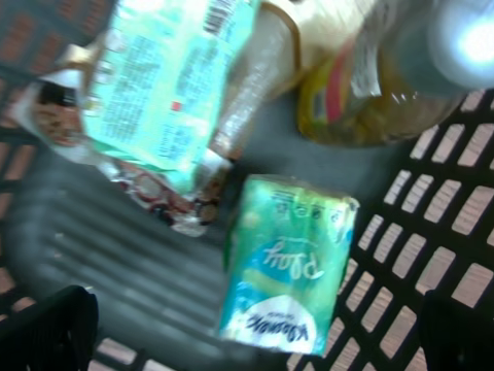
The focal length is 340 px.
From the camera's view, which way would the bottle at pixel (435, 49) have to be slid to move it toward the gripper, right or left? Left
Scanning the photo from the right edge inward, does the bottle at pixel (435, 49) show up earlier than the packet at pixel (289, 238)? Yes
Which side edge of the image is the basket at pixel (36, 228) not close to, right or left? Right
